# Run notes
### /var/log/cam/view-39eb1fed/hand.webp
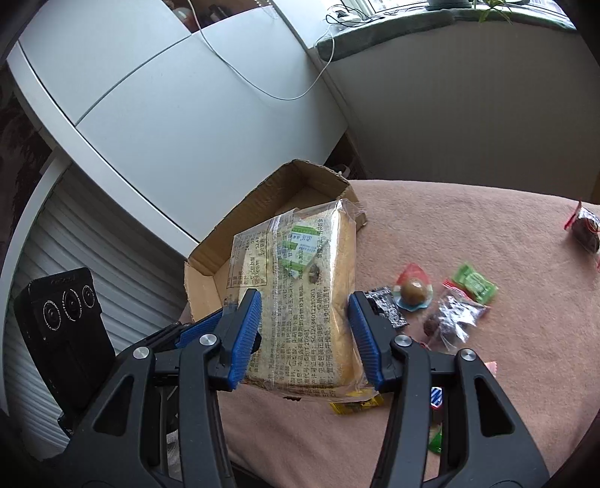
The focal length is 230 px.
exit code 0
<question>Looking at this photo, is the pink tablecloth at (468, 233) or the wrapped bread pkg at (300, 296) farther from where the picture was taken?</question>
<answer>pink tablecloth</answer>
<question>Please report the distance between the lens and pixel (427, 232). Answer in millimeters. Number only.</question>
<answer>237</answer>
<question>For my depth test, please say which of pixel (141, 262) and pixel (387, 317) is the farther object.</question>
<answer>pixel (141, 262)</answer>
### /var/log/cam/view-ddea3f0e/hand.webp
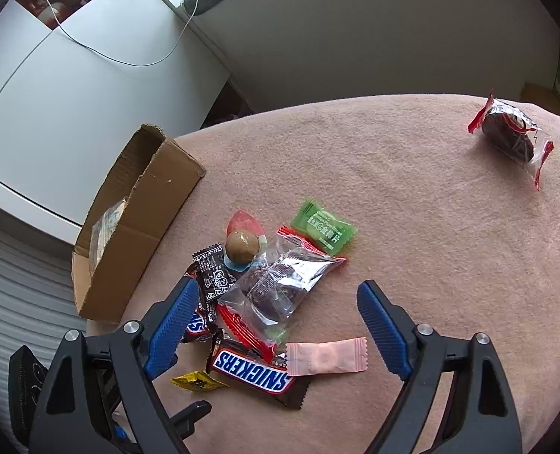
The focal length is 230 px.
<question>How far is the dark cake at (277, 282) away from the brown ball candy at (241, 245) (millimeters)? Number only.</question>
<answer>51</answer>
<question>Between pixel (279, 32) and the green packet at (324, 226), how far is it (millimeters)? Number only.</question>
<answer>602</answer>
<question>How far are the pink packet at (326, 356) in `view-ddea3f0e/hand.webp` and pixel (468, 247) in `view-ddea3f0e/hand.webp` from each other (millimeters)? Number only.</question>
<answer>111</answer>
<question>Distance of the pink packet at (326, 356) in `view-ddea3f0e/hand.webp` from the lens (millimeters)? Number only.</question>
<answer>121</answer>
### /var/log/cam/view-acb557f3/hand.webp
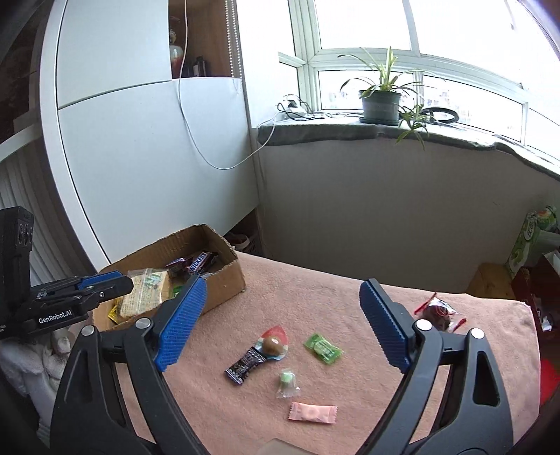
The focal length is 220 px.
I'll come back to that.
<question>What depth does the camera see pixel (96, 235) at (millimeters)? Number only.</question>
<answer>328</answer>
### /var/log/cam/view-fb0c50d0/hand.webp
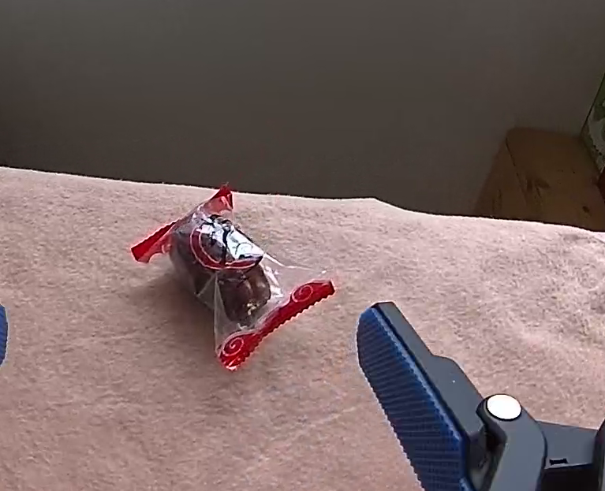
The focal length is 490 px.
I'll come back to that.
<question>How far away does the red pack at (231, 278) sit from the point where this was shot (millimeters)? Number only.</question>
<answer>194</answer>
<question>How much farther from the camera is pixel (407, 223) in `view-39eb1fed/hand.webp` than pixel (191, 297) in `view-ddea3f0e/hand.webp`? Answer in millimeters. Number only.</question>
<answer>159</answer>
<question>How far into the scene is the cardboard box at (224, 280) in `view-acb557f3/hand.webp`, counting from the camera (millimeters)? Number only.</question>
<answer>297</answer>
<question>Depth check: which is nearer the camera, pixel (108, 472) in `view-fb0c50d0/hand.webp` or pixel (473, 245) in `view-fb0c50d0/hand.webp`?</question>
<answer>pixel (108, 472) in `view-fb0c50d0/hand.webp`</answer>
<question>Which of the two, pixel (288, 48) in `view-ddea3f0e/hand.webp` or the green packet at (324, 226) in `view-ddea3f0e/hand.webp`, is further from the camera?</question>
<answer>pixel (288, 48) in `view-ddea3f0e/hand.webp`</answer>
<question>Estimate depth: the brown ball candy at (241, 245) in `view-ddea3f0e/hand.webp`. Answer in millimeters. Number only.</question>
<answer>170</answer>
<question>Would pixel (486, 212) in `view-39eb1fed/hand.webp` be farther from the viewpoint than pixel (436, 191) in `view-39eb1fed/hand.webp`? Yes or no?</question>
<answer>no</answer>
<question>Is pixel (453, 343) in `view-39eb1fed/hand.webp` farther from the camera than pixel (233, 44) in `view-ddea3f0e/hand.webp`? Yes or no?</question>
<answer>no</answer>
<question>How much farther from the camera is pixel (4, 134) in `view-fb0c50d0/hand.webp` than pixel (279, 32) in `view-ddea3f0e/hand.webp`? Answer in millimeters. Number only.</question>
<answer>321</answer>
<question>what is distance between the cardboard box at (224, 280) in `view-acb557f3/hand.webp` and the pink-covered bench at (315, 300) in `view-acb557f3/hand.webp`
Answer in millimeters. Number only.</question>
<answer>138</answer>
